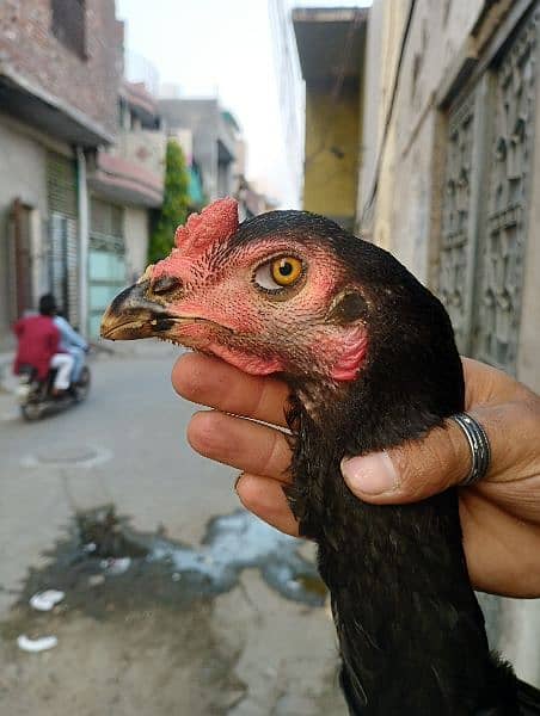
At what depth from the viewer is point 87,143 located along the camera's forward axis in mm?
13617

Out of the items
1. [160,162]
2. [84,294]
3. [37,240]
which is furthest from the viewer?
[160,162]

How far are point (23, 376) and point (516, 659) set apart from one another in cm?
652

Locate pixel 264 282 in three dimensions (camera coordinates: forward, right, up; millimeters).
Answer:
(1055, -9, 131)

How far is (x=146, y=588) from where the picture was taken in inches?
133

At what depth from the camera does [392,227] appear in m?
7.11

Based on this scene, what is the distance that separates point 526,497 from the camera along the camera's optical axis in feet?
3.93

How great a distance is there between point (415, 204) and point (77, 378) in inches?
190

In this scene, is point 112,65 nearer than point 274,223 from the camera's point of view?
No

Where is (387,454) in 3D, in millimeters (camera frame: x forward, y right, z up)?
(1024, 198, -162)

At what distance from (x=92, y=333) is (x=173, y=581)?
40.2 ft

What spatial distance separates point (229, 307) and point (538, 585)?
3.10 ft

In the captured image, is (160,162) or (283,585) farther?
(160,162)

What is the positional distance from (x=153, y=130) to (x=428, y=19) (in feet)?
84.8

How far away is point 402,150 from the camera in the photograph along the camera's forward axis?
20.1 ft

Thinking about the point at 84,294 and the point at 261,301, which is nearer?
the point at 261,301

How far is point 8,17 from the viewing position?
968 centimetres

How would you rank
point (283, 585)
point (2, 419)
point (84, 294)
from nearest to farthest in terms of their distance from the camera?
point (283, 585) → point (2, 419) → point (84, 294)

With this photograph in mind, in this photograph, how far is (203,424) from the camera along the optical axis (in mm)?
1374

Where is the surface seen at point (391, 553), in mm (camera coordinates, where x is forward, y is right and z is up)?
(1078, 214, -345)

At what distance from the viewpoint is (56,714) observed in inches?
96.7

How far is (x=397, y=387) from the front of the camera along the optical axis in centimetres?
104

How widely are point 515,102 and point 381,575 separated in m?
2.12
